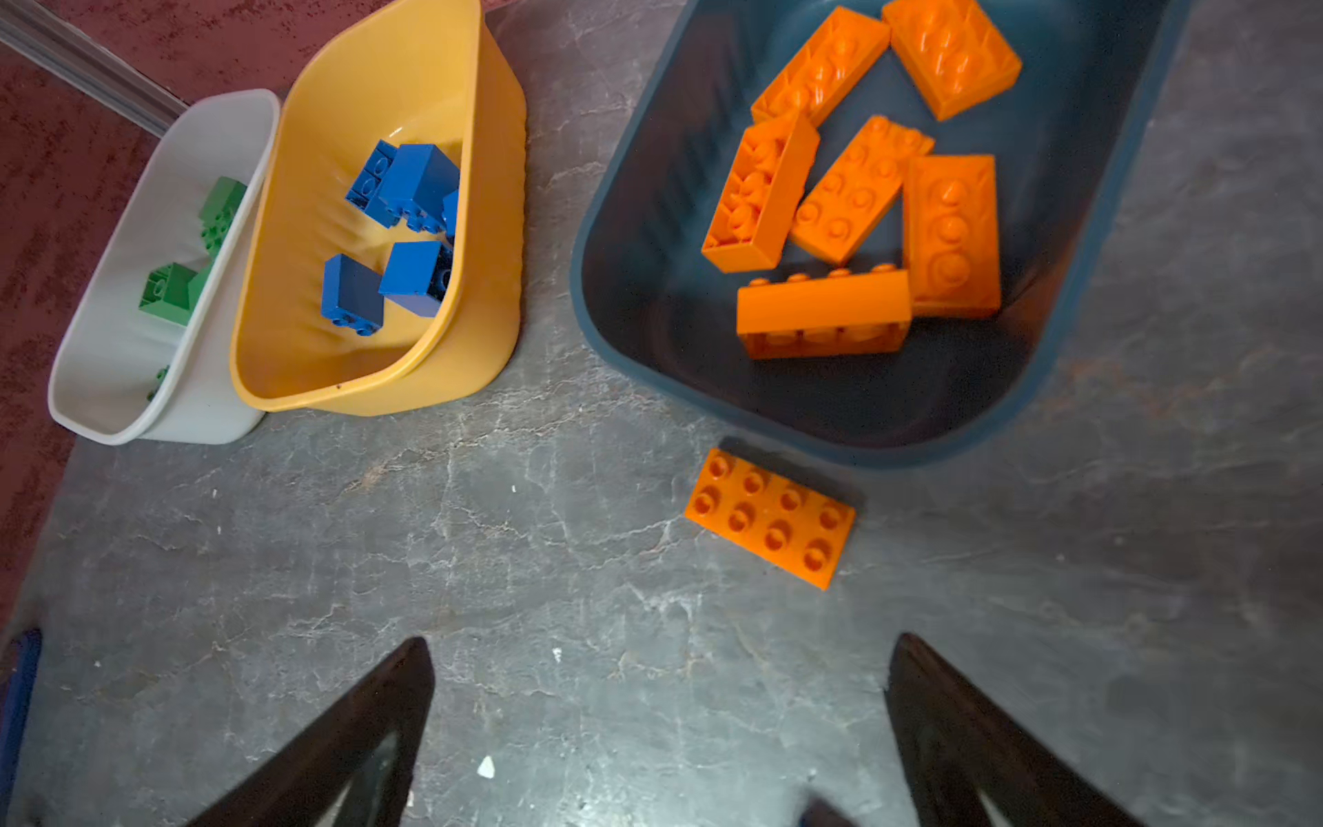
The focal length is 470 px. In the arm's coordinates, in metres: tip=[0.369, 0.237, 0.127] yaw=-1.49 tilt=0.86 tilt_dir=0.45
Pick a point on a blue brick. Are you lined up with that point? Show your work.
Blue brick: pixel (351, 300)
Spot straight below the gripper: (754, 612)
Gap right in the image ≈ -0.238 m
Gap up in the image ≈ 0.171 m
Image right, in the arm's axes = (cos(yaw), sin(yaw)) = (cos(-1.49), sin(-1.49)) = (0.081, -0.997)
Image up, in the arm's axes = (-sin(yaw), cos(yaw)) = (0.997, 0.081)
Move = gap right * image right + gap up * image up = -0.238 * (0.081, -0.997) + 0.171 * (0.997, 0.081) = (0.151, 0.251) m
Goal = tip + move = (0.369, 0.237) + (0.151, 0.251) = (0.520, 0.488) m
Length of the move = sqrt(0.151^2 + 0.251^2) = 0.293 m
Lined up (within 0.02 m)? 0.293 >= 0.02, so no
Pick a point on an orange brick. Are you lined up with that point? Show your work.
Orange brick: pixel (746, 504)
Spot straight below the gripper: (754, 612)
Gap right in the image ≈ 0.002 m
Gap up in the image ≈ 0.041 m
Image right, in the arm's axes = (cos(yaw), sin(yaw)) = (cos(-1.49), sin(-1.49)) = (0.081, -0.997)
Image up, in the arm's axes = (-sin(yaw), cos(yaw)) = (0.997, 0.081)
Move = gap right * image right + gap up * image up = 0.002 * (0.081, -0.997) + 0.041 * (0.997, 0.081) = (0.041, 0.001) m
Goal = tip + move = (0.369, 0.237) + (0.041, 0.001) = (0.410, 0.238) m
Length of the move = sqrt(0.041^2 + 0.001^2) = 0.041 m
Lined up (within 0.02 m)? 0.041 >= 0.02, so no
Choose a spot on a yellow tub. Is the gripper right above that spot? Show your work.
Yellow tub: pixel (411, 78)
Spot straight below the gripper: (754, 612)
Gap right in the image ≈ -0.209 m
Gap up in the image ≈ 0.327 m
Image right, in the arm's axes = (cos(yaw), sin(yaw)) = (cos(-1.49), sin(-1.49)) = (0.081, -0.997)
Image up, in the arm's axes = (-sin(yaw), cos(yaw)) = (0.997, 0.081)
Move = gap right * image right + gap up * image up = -0.209 * (0.081, -0.997) + 0.327 * (0.997, 0.081) = (0.309, 0.235) m
Goal = tip + move = (0.369, 0.237) + (0.309, 0.235) = (0.678, 0.472) m
Length of the move = sqrt(0.309^2 + 0.235^2) = 0.388 m
Lined up (within 0.02 m)? 0.388 >= 0.02, so no
